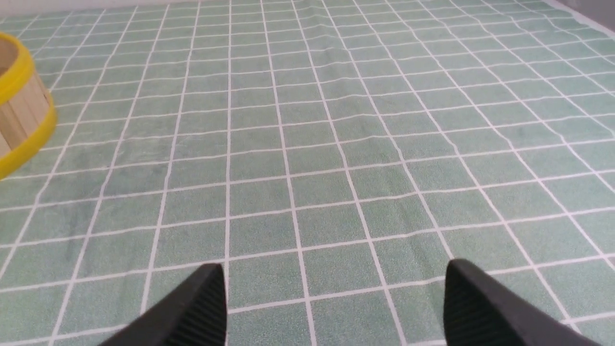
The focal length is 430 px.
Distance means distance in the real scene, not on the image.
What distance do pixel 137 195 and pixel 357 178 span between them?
6.83 inches

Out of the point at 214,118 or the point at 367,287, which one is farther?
the point at 214,118

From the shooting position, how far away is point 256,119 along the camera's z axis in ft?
1.382

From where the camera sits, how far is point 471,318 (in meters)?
0.101

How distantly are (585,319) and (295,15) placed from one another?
1.772 feet

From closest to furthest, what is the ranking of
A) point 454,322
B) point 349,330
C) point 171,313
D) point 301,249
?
point 171,313 → point 454,322 → point 349,330 → point 301,249

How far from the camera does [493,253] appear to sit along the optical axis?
0.919 ft

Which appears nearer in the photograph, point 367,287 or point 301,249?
point 367,287

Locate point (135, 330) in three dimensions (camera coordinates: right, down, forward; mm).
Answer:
(-34, 28, 82)

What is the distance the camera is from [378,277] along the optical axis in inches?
10.65

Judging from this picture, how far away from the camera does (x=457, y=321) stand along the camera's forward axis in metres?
0.109

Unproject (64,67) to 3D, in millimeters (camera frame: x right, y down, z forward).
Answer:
(-306, -138, 532)

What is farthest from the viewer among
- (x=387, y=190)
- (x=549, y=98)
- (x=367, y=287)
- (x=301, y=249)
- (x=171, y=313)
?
(x=549, y=98)

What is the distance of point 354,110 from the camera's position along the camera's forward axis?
0.426 m

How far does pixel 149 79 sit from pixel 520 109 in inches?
15.56

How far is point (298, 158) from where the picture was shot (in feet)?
1.211

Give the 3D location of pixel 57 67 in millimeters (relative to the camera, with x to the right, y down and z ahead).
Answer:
(-315, -138, 533)

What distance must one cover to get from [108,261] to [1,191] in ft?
0.459

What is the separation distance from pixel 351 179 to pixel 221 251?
116 millimetres

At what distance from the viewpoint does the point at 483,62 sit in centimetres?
49.4

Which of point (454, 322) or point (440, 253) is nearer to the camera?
point (454, 322)

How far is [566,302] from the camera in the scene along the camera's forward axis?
249 mm

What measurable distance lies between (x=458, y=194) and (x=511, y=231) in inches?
1.87
